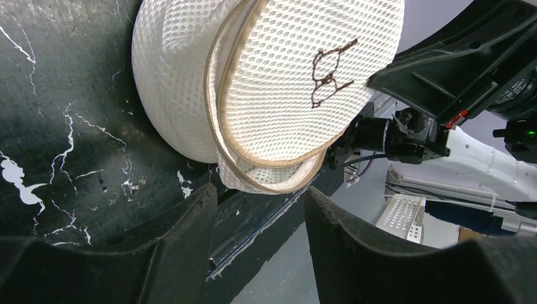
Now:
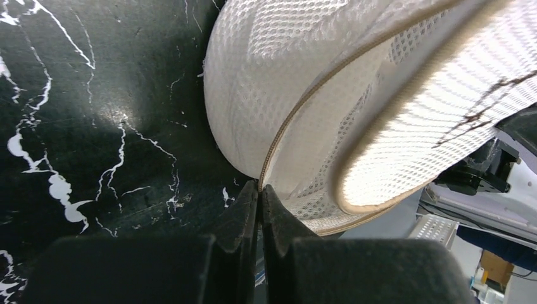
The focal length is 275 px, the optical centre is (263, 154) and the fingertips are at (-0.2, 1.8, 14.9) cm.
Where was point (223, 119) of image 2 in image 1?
[158, 109]
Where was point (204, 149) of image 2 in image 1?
[152, 134]
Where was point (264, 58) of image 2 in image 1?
[177, 48]
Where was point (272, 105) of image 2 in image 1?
[194, 87]
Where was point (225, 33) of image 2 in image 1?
[143, 32]
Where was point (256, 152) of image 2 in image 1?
[195, 133]
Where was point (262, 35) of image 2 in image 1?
[173, 31]
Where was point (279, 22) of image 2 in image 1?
[187, 18]
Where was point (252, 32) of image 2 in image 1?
[165, 27]
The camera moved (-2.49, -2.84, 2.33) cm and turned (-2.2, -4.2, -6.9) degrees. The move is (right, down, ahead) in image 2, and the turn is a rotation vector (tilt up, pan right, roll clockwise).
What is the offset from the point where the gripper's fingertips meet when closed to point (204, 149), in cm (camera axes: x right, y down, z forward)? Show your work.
In image 1: (152, 134)
Lens distortion: small
Without the rotation = (152, 134) rotated by (2.2, 4.2, 6.9) degrees = (178, 112)
Parallax in y = 112 - 149 = -37 px
Pixels from centre = 112 - 154 = -42 px
Depth = (focal length × move down - pixels from centre × move ahead) / parallax = (275 × (-2.84) - (-42) × 2.33) / (-37) = (-781 - (-97.86)) / (-37) = -683.14 / (-37) = 18.5 cm
Right of the camera = (x - centre x) × depth / focal length = (204 - 263) × 18.5 / 275 = -4.0 cm
Down from the camera = (y - centre y) × depth / focal length = (149 - 154) × 18.5 / 275 = -0.3 cm
Offset = (right, down, depth) - fingertips = (-4.0, -0.3, 18.5) - (-0.2, 1.8, 14.9) = (-3.8, -2.1, 3.6) cm
Would closing now pinch that exact spot? no
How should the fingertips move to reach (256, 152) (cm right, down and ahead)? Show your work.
In image 1: (195, 133)
Lens distortion: small
Without the rotation = (195, 133) rotated by (2.2, 4.2, 6.9) degrees = (219, 116)
Parallax in x = 219 - 256 = -37 px
Pixels from centre = 219 - 263 = -44 px
Depth = (focal length × move right - pixels from centre × move ahead) / parallax = (275 × (-2.49) - (-44) × 2.33) / (-37) = (-684.75 - (-102.52)) / (-37) = -582.23 / (-37) = 15.7 cm
Right of the camera = (x - centre x) × depth / focal length = (256 - 263) × 15.7 / 275 = -0.4 cm
Down from the camera = (y - centre y) × depth / focal length = (152 - 154) × 15.7 / 275 = -0.1 cm
Offset = (right, down, depth) - fingertips = (-0.4, -0.1, 15.7) - (-0.2, 1.8, 14.9) = (-0.2, -1.9, 0.8) cm
Would closing now pinch that exact spot? no
